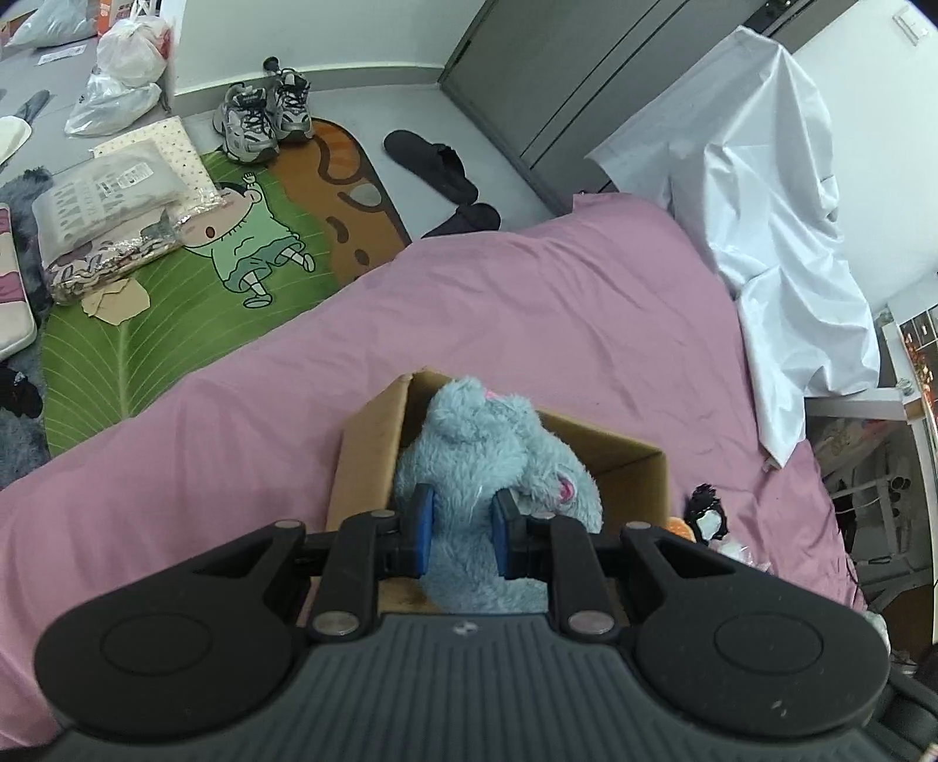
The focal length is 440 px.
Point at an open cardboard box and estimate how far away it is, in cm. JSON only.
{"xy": [367, 446], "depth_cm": 18.0}
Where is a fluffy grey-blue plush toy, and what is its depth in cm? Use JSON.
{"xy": [487, 452], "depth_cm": 15.1}
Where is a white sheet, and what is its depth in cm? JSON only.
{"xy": [780, 235], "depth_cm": 58.9}
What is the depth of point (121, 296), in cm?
57.9
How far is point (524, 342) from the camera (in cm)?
33.1
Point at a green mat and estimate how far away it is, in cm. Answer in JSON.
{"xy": [176, 293], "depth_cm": 63.9}
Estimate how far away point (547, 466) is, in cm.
15.7
